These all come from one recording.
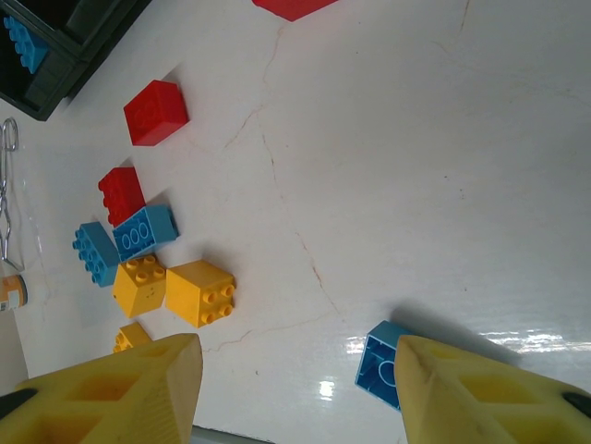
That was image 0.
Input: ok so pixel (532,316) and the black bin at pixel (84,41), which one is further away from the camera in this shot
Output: The black bin at pixel (84,41) lies farther out.
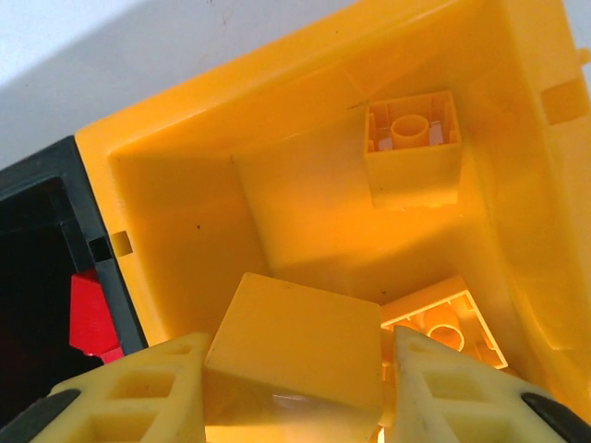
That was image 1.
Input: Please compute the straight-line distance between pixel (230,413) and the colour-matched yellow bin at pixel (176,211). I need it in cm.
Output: About 6.9cm.
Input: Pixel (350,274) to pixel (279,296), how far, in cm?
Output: Best guess: 8.2cm.
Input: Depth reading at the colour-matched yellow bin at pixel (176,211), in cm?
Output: 12.4cm or so.
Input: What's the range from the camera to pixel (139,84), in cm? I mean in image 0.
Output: 30.6cm.
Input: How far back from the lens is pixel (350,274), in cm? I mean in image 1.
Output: Around 16.4cm.
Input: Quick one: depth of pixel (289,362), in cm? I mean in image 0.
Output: Somewhere near 24.4cm.
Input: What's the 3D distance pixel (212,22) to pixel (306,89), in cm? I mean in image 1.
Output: About 9.5cm, straight-line.
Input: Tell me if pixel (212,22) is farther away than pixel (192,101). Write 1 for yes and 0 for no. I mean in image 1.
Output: 1
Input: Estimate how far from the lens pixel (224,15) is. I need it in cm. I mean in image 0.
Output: Looks like 23.6cm.
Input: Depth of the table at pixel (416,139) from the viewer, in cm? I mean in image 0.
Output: 17.3cm, roughly.
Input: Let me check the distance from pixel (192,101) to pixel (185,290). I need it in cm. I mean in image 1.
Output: Straight line: 5.8cm.
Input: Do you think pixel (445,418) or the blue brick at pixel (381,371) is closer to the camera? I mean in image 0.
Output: Pixel (445,418) is closer to the camera.
